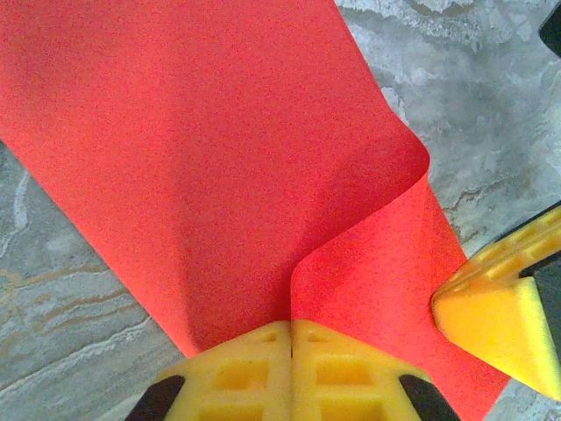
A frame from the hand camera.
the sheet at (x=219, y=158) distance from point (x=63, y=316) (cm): 5.2
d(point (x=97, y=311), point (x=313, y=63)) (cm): 9.0
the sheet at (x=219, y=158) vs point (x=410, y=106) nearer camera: sheet at (x=219, y=158)
